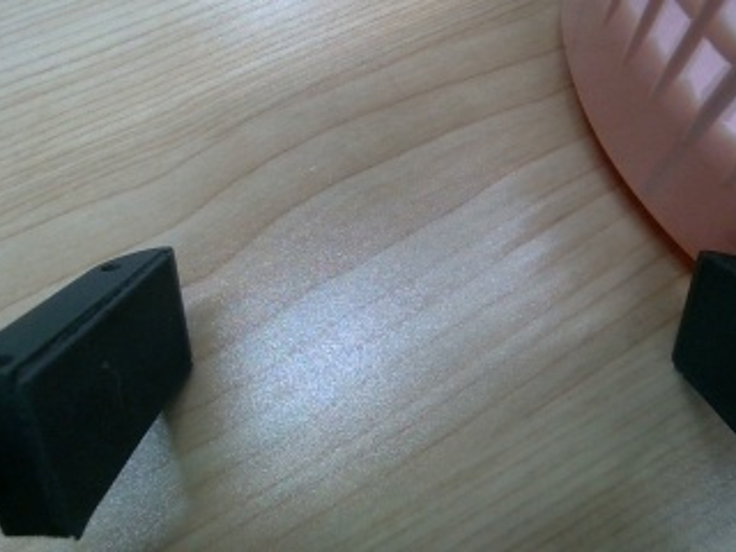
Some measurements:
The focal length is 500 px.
Prompt: Pixel (277, 412) vs pixel (77, 185): is the first one farther from the camera?
Response: no

Prompt: Pixel (111, 127) vs pixel (610, 371): is the first one farther from the camera?
Response: yes

Prompt: please estimate depth for pixel (263, 389)
Response: 10.1 cm

Prompt: If I'm looking through this camera, how far away is pixel (670, 304)?
Response: 10.2 cm

Prompt: Give me the depth of pixel (433, 302).
Response: 10.6 cm

